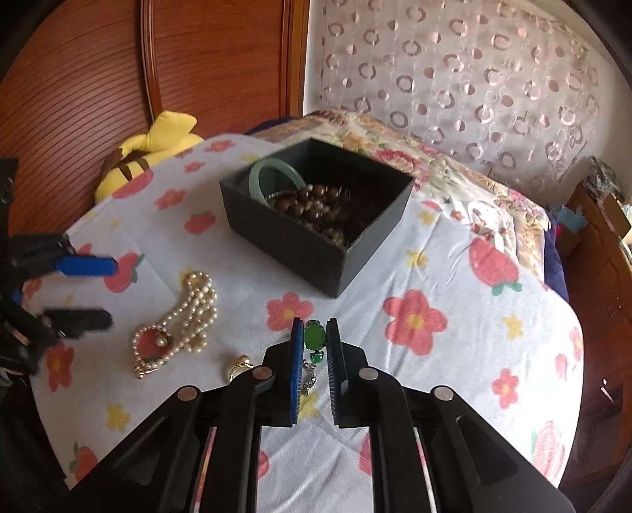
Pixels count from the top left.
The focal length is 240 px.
[request] Quick one: depth of the spot at pixel (191,278)? (in metres) Just the number.
[reply] 0.191
[request] Quick one: depth of the black box at (316,213)? (in metres) Just the number.
[reply] 0.207
[request] Quick one: depth of the spot at pixel (182,327)? (in metres) Just the number.
[reply] 0.161
[request] Quick one: depth of the spot at pixel (147,98)? (in metres) Just the number.
[reply] 0.530
[request] Quick one: depth of the spot at pixel (157,332)? (in metres) Just the number.
[reply] 0.156
